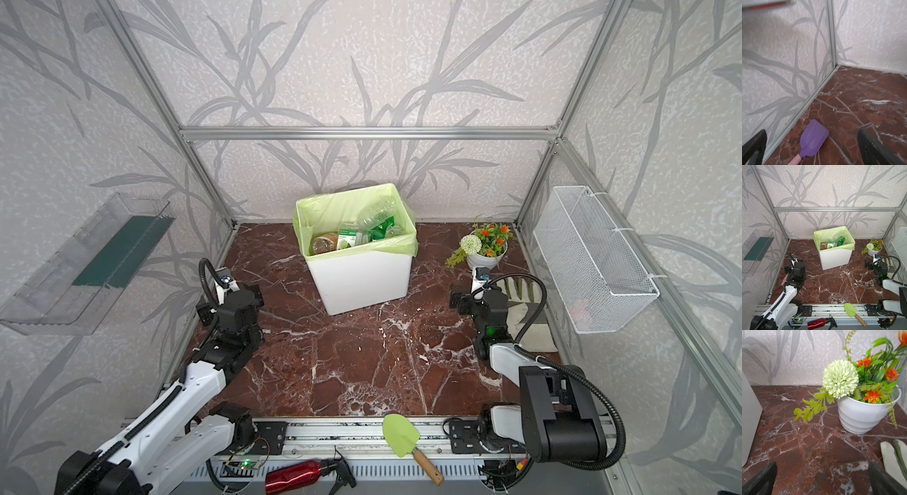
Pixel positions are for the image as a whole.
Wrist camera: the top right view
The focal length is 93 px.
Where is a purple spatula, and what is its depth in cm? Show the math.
Pixel: (813, 138)
Endpoints: (800, 141), (817, 152)
Apparent size = √((817 - 800)² + (152 - 141)²) = 20 px
Real size ≈ 6.0 cm
Distance from the camera = focal length · real size / apparent size = 93 · 6.0 / 20 = 27.9 cm
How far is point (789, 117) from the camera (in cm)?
42.3
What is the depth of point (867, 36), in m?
0.435
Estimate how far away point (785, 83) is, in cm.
36.7
